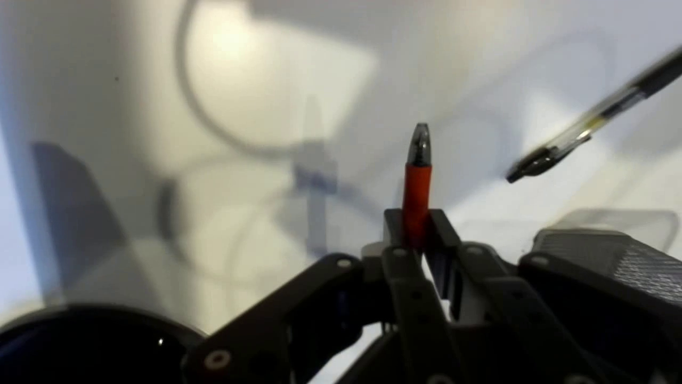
Q: What's the distance to the spot at pixel (397, 97) from the camera position? Give it in m.
A: 0.219
Q: Is the spot at pixel (299, 140) further away from the camera than the spot at pixel (623, 221)? Yes or no?
A: no
Q: camera to the spot at pixel (425, 77) distance pls
Give it in m.
A: 0.216
Q: What's the 3D distance the spot at pixel (623, 221) to the spot at pixel (397, 97)? Give it in m.
A: 0.190
Q: The spot at pixel (153, 126) is less than 0.15 m from camera, true? Yes or no?
A: no
Q: i need the depth for the spot at pixel (216, 276)
Give it in m.
A: 0.255
Q: In this picture, how far from the camera is the spot at pixel (652, 44)? Give it in m.
A: 0.224
